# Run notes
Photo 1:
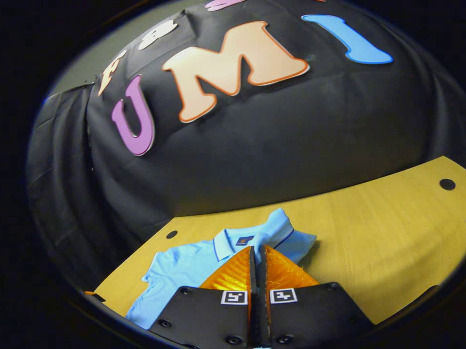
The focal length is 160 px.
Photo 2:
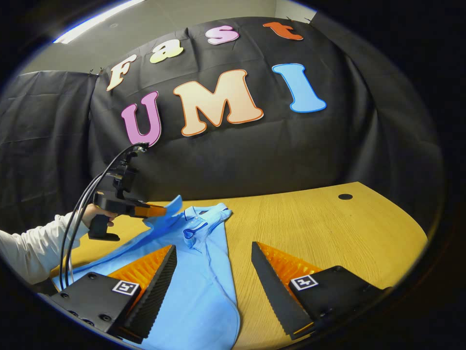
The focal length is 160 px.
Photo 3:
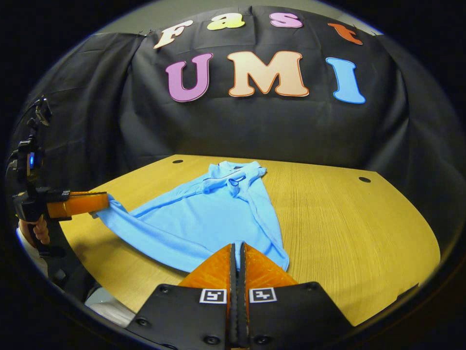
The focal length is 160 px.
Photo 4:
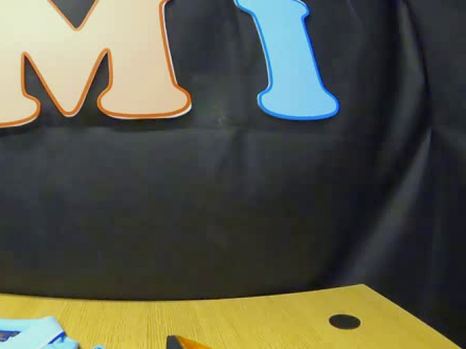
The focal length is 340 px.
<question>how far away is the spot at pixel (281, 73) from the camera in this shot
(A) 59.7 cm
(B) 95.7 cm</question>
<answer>A</answer>
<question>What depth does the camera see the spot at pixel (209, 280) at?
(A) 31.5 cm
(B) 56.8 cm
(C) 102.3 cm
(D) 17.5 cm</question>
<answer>B</answer>
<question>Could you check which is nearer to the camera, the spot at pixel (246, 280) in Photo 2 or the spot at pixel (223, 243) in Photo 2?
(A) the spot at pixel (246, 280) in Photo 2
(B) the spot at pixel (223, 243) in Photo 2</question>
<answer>A</answer>
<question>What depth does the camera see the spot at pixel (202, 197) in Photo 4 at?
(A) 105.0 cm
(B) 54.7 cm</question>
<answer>B</answer>
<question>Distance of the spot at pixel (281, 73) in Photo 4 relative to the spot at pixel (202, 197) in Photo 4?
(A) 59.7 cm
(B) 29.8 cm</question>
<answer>B</answer>
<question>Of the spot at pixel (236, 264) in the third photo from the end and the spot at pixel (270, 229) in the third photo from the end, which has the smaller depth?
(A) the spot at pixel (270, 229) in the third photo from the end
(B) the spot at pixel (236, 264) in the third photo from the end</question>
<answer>B</answer>
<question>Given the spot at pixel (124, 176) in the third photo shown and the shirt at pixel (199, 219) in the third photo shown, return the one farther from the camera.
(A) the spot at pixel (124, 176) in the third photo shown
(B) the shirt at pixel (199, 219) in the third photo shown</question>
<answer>A</answer>
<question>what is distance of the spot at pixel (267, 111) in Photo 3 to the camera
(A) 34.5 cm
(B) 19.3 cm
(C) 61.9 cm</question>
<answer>C</answer>
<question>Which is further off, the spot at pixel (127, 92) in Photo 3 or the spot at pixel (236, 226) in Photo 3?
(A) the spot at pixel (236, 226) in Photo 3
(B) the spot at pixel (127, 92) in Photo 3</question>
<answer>B</answer>
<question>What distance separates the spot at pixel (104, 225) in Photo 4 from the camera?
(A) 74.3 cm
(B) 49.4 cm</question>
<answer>B</answer>
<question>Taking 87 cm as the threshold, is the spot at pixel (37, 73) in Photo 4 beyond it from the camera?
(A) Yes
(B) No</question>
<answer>B</answer>
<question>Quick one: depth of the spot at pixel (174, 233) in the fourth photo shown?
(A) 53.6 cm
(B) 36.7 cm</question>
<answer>A</answer>
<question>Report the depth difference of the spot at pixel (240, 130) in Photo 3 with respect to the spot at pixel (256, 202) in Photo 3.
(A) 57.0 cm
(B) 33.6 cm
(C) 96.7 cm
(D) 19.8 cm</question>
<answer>B</answer>
